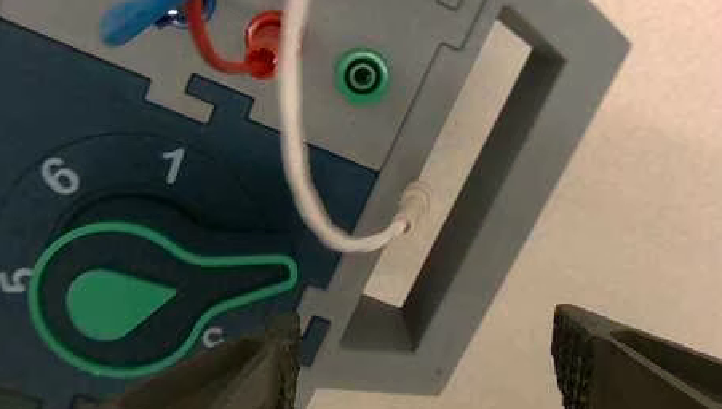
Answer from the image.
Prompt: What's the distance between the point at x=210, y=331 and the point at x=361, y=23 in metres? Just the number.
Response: 0.089

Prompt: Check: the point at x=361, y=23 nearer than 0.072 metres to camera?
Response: No.

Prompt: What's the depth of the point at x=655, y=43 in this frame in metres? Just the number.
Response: 0.265

